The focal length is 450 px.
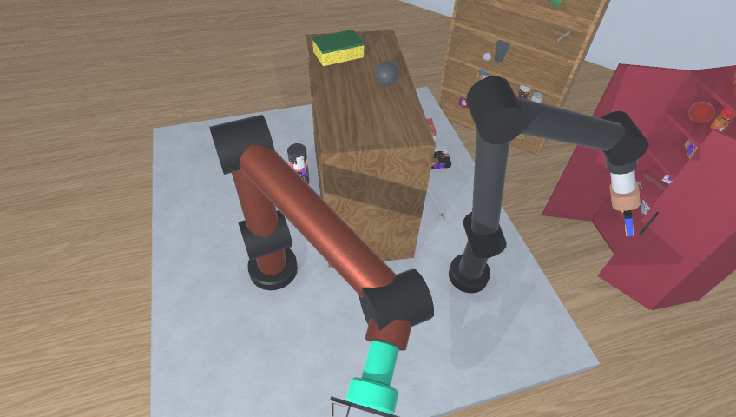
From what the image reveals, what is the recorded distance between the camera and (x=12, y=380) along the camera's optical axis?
180.9cm

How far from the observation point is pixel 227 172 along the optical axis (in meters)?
0.84

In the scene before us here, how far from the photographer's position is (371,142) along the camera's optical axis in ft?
2.91

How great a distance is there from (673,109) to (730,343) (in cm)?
107.2

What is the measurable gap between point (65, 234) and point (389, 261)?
1.90 metres

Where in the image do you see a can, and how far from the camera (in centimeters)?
[299, 160], 124.7 centimeters

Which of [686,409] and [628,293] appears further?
[628,293]

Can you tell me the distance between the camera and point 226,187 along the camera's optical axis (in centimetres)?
132.9

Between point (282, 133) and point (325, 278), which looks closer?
point (325, 278)

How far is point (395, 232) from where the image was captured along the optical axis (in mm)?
1091

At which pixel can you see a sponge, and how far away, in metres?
(338, 47), 1.033 metres

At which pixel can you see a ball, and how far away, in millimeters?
(386,73), 968 millimeters

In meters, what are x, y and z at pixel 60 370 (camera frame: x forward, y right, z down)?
(1.839, -1.244, 0.654)

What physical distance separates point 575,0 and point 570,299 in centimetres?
144.9

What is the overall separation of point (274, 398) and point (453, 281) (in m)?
0.49

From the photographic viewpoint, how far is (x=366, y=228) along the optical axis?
3.489ft

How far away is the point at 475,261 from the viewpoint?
105.8 centimetres

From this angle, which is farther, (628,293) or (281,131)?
(628,293)

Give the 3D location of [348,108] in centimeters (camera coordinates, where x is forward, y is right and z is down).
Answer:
(95.3, -4.1, -21.0)

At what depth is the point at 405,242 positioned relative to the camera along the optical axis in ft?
3.71
